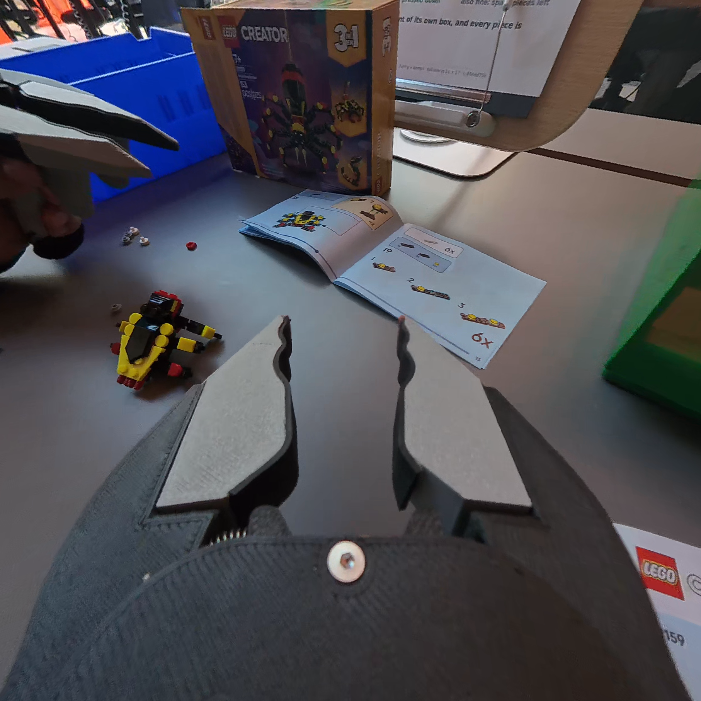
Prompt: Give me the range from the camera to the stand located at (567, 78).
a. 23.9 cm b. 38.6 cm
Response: a.

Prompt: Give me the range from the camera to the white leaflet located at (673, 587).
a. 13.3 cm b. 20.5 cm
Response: a.

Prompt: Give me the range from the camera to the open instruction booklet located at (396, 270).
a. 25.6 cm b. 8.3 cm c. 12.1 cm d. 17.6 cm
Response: a.

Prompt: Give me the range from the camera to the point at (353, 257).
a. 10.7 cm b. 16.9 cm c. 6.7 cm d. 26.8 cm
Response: d.

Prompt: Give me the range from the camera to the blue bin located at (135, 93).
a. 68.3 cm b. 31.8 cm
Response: b.

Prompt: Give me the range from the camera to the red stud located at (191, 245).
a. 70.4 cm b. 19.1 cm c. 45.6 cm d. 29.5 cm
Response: d.

